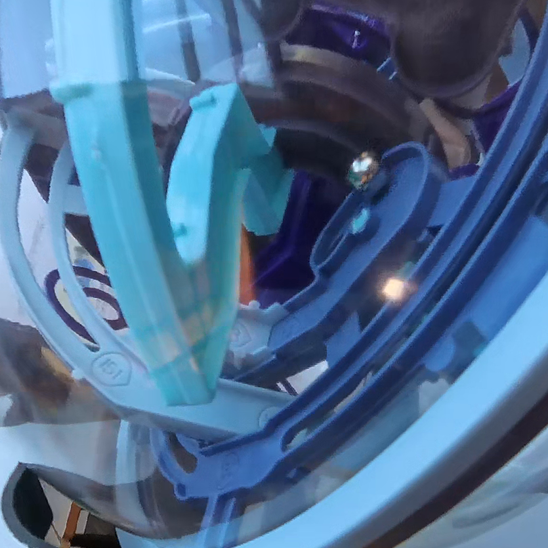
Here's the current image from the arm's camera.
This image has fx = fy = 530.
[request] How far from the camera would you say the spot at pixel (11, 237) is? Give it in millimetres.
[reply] 83 mm
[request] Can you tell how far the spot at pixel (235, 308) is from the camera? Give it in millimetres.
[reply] 75 mm
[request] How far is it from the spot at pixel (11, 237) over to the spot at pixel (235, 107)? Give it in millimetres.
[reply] 37 mm
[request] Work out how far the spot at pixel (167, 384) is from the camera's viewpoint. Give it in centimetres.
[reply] 8 cm
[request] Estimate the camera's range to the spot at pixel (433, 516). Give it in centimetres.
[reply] 6 cm
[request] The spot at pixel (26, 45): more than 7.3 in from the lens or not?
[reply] No
